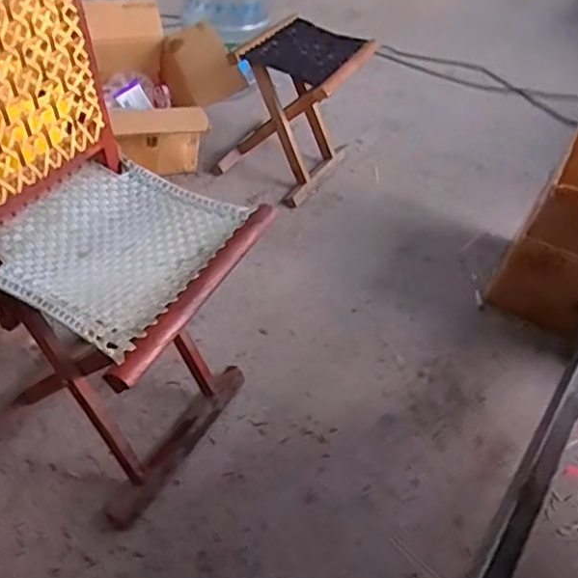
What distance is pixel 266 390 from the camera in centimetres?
115.4

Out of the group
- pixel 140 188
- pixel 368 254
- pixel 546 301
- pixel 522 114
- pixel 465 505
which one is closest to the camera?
pixel 140 188

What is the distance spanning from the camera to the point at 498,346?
4.315 feet

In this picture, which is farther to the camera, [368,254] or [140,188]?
[368,254]

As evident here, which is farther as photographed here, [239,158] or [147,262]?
[239,158]

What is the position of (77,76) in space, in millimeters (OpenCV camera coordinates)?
(-292, -292, 806)

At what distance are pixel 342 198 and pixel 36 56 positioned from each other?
97.5cm

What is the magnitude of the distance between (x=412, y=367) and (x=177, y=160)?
781 mm

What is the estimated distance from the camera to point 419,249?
150.0cm

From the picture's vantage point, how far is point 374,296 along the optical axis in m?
1.379

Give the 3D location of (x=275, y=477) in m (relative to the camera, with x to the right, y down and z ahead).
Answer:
(-0.026, 0.326, 1.026)

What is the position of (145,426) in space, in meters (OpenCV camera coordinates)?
(-0.261, 0.249, 1.046)

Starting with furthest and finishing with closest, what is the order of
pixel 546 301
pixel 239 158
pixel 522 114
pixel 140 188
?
pixel 522 114
pixel 239 158
pixel 546 301
pixel 140 188

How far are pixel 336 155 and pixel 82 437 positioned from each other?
1.049 metres

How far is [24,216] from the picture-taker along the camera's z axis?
791 millimetres

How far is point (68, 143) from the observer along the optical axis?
813 mm

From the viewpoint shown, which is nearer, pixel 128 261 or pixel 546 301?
pixel 128 261

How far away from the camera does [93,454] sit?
1012mm

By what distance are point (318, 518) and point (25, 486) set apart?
0.488 m

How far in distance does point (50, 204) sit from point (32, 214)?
0.116 feet

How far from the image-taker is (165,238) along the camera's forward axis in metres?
0.828

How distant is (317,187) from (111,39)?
75.2cm

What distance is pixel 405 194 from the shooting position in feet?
5.456
